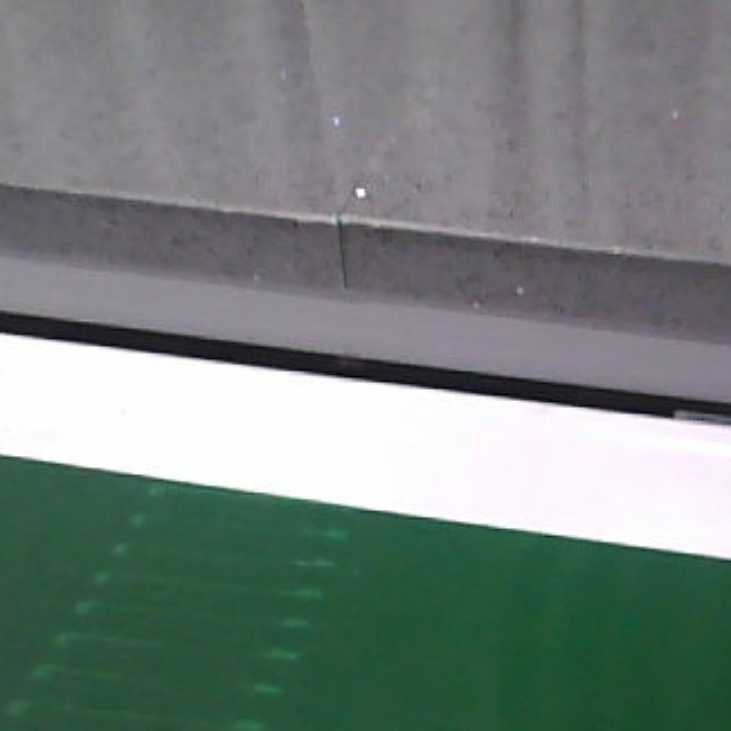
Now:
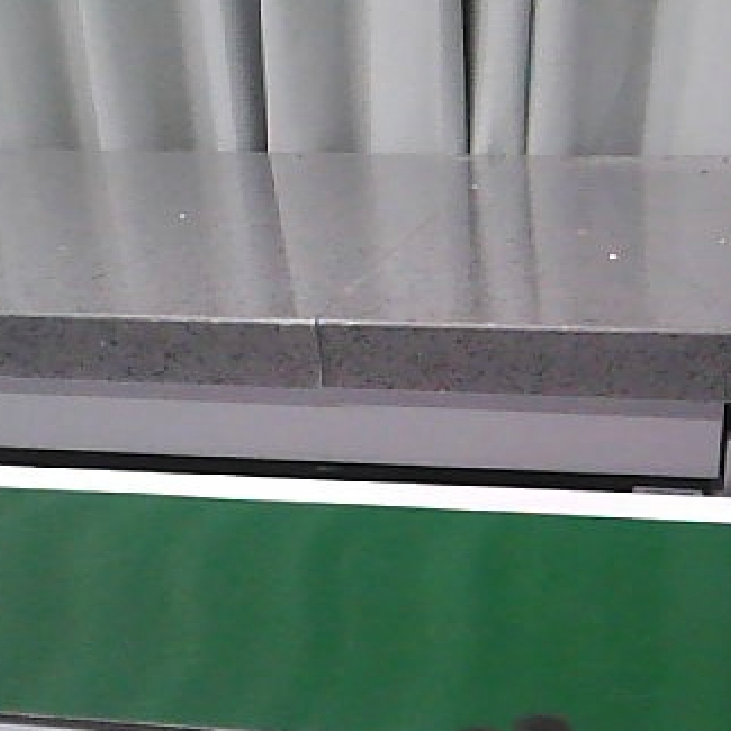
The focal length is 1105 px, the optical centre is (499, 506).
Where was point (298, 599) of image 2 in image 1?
[318, 653]
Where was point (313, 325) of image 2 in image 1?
[335, 223]
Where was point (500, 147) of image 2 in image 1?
out of view
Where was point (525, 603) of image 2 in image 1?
[556, 675]
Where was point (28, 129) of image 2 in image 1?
out of view
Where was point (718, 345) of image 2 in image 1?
out of view
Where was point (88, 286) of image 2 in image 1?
[84, 136]
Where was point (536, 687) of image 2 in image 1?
out of view
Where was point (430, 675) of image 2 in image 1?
out of view
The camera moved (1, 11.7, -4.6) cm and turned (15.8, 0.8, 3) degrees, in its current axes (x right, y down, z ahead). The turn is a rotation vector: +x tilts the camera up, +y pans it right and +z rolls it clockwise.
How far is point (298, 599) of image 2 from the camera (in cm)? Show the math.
Same point in image 1: (318, 653)
Lens distortion: small
Corrected for the turn = (318, 653) rotated by (-15.8, -0.8, -3) degrees = (304, 995)
Shift in y = 995 − 599 = 396 px
Pixels from centre = 995 − 506 = 489 px
Depth = (focal length × move down − pixels from centre × move ahead) / shift = (1105 × 11.7 − 489 × (-4.6)) / 396 = (12928.5 − (-2249.4)) / 396 = 15177.9 / 396 = 38.3 cm
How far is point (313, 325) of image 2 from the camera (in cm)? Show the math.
Same point in image 1: (335, 223)
Lens distortion: small
Corrected for the turn = (335, 223) rotated by (-15.8, -0.8, -3) degrees = (318, 542)
Shift in y = 542 − 325 = 217 px
Pixels from centre = 542 − 506 = 36 px
Depth = (focal length × move down − pixels from centre × move ahead) / shift = (1105 × 11.7 − 36 × (-4.6)) / 217 = (12928.5 − (-165.6)) / 217 = 13094.1 / 217 = 60.3 cm
